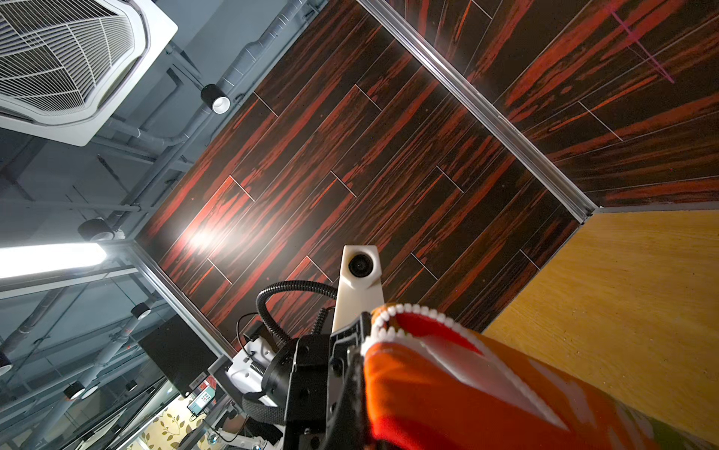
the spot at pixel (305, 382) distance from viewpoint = 16.7 cm.
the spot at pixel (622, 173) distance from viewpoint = 54.4 cm.
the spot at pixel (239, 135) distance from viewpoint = 78.7 cm.
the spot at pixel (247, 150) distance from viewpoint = 78.5 cm.
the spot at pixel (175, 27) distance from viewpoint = 155.3 cm.
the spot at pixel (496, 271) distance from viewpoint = 74.5 cm.
